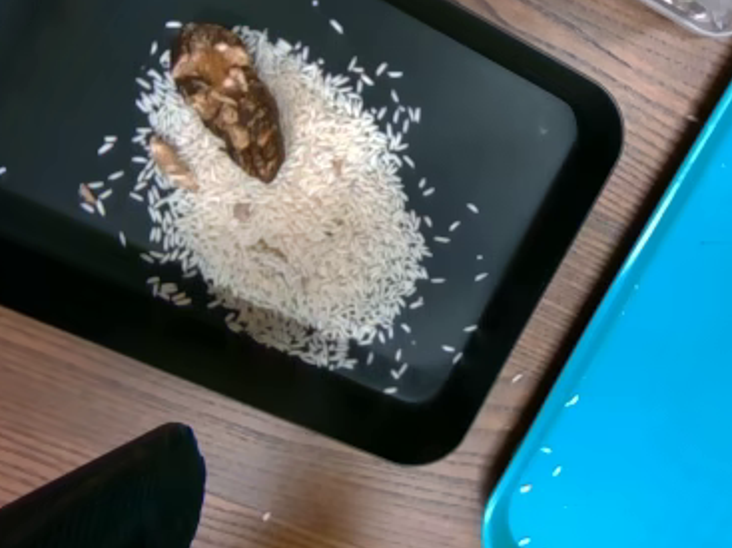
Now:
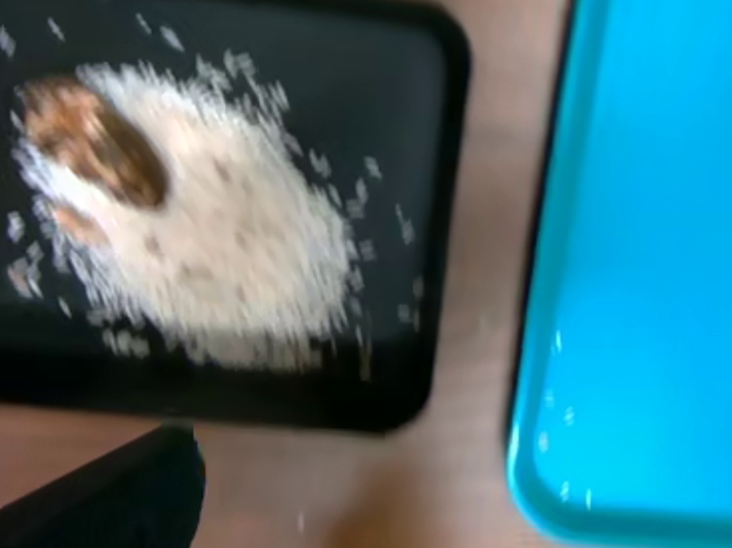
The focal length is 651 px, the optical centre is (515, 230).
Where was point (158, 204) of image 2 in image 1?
[272, 176]
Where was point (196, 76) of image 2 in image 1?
[345, 74]
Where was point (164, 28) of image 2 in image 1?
[333, 21]
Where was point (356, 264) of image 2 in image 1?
[421, 290]
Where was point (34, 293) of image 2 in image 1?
[98, 215]
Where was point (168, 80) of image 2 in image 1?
[317, 68]
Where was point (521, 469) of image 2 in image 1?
[497, 521]
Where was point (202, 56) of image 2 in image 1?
[358, 60]
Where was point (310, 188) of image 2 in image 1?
[408, 210]
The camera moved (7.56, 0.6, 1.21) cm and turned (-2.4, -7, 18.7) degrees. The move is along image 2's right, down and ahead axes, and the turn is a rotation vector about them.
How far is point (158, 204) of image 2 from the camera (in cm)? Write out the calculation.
In image 1: (272, 176)
Lens distortion: small
Corrected for the turn = (272, 176) rotated by (2.4, 7, -18.7) degrees = (349, 217)
Disparity in x = 349 − 158 = 191 px
Pixels from centre = 349 − 515 = -166 px
Depth = (focal length × move right − pixels from centre × move ahead) / disparity = (651 × 7.56 − (-166) × 1.21) / 191 = (4921.56 − (-200.86)) / 191 = 5122.42 / 191 = 26.8 cm
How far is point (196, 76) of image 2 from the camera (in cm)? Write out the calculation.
In image 1: (345, 74)
Lens distortion: small
Corrected for the turn = (345, 74) rotated by (2.4, 7, -18.7) degrees = (381, 99)
Disparity in x = 381 − 196 = 185 px
Pixels from centre = 381 − 515 = -134 px
Depth = (focal length × move right − pixels from centre × move ahead) / disparity = (651 × 7.56 − (-134) × 1.21) / 185 = (4921.56 − (-162.14)) / 185 = 5083.7 / 185 = 27.5 cm
